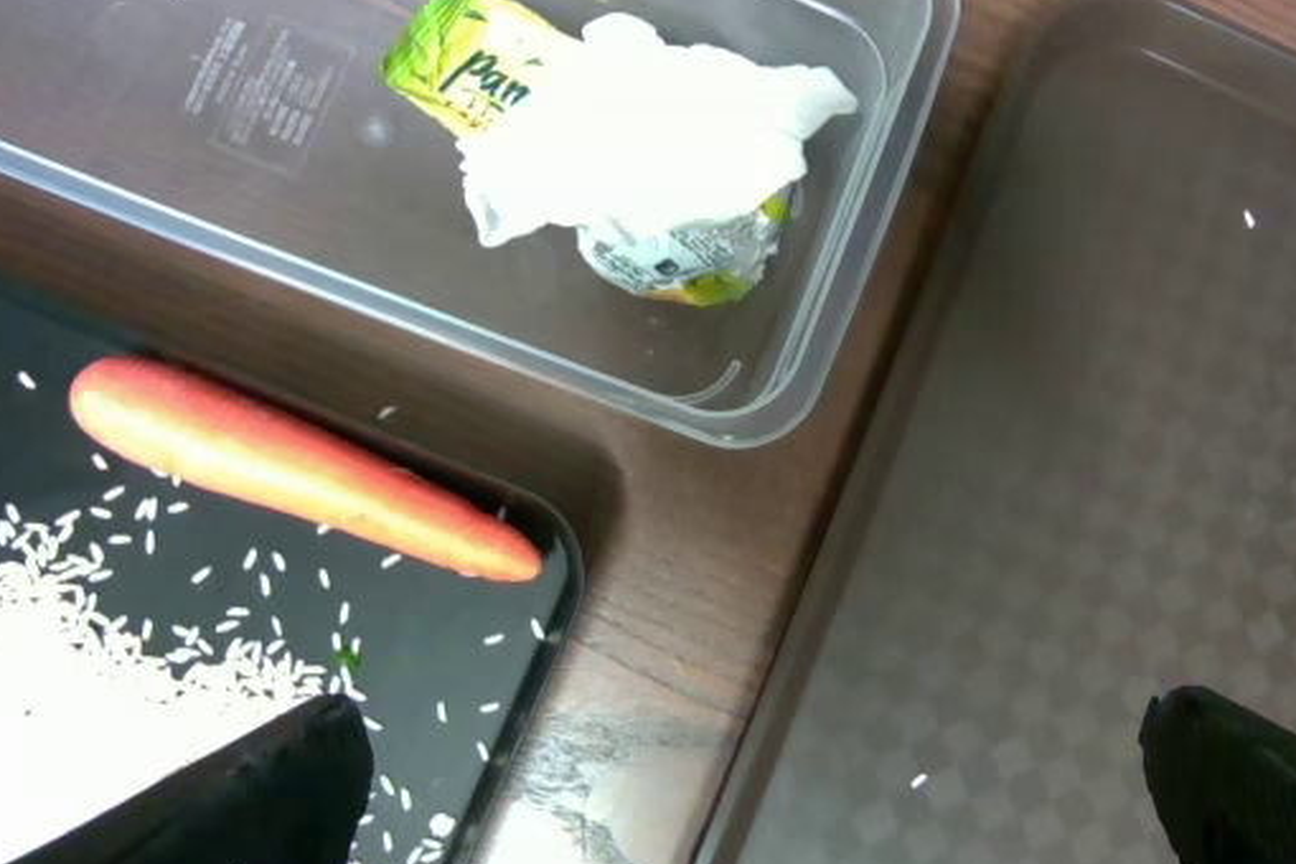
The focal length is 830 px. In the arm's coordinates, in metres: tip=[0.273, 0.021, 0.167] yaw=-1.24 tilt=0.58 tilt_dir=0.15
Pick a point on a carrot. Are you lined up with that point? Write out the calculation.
Carrot: at (186, 428)
Going straight down, the gripper lands at: (694, 609)
Error right in the image: about -0.144 m
Error up in the image: about 0.052 m
Image right, in the arm's axes = (cos(yaw), sin(yaw)) = (cos(-1.24), sin(-1.24)) = (0.325, -0.946)
Image up, in the arm's axes = (-sin(yaw), cos(yaw)) = (0.946, 0.325)
Move = error right * image right + error up * image up = -0.144 * (0.325, -0.946) + 0.052 * (0.946, 0.325) = (0.002, 0.153) m
Target = tip + move = (0.273, 0.021) + (0.002, 0.153) = (0.275, 0.174) m
Distance to move = sqrt(0.002^2 + 0.153^2) = 0.153 m
Lined up (within 0.02 m)? 0.153 >= 0.02, so no
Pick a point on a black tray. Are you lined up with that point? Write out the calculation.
Black tray: at (425, 618)
Going straight down, the gripper lands at: (694, 609)
Error right in the image: about -0.084 m
Error up in the image: about -0.003 m
Image right, in the arm's axes = (cos(yaw), sin(yaw)) = (cos(-1.24), sin(-1.24)) = (0.325, -0.946)
Image up, in the arm's axes = (-sin(yaw), cos(yaw)) = (0.946, 0.325)
Move = error right * image right + error up * image up = -0.084 * (0.325, -0.946) + (-0.003) * (0.946, 0.325) = (-0.030, 0.078) m
Target = tip + move = (0.273, 0.021) + (-0.030, 0.078) = (0.243, 0.099) m
Distance to move = sqrt((-0.030)^2 + 0.078^2) = 0.084 m
Lined up (within 0.02 m)? 0.084 >= 0.02, so no
